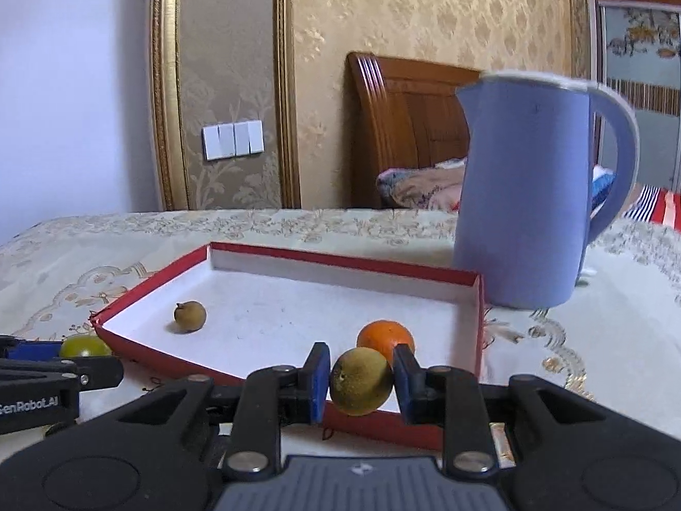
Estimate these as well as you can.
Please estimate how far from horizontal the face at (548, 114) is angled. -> 86 deg.
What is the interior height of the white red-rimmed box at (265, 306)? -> 3.2 centimetres.
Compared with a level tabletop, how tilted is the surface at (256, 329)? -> 0 deg.
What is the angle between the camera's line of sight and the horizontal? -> 24 deg.
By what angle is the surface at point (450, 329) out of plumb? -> 86 deg.
